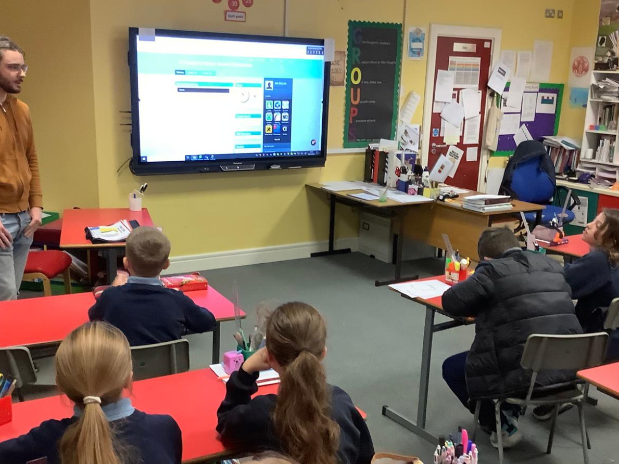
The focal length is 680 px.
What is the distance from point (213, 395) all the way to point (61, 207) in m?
3.62

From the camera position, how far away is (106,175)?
5345 mm

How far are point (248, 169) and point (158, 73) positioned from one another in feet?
3.58

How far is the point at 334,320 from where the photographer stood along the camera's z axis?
479 cm

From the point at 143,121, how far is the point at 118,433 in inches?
158

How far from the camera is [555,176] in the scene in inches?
280

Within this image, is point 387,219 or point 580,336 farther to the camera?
point 387,219

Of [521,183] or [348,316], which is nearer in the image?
[348,316]

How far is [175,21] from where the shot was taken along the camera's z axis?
5393 mm

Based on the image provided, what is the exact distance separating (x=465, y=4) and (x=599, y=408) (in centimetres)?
448

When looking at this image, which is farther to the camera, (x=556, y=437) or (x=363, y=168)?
(x=363, y=168)

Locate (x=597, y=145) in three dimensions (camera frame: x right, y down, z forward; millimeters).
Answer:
(3136, -942, 7354)

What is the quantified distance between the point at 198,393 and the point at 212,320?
0.67 meters

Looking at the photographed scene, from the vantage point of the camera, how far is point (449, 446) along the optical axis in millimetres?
1707

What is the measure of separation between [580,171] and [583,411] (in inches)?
181

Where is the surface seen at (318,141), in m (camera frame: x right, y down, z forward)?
(0.09, -0.82, 6.15)

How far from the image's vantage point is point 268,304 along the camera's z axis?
7.12 feet

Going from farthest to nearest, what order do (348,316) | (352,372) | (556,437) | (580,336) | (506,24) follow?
(506,24)
(348,316)
(352,372)
(556,437)
(580,336)

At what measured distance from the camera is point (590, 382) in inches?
96.1

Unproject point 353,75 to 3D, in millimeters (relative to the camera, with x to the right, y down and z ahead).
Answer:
(402, -1434, 6251)

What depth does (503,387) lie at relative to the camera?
284 cm

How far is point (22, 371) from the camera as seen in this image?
2432mm

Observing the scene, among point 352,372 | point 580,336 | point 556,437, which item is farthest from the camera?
point 352,372
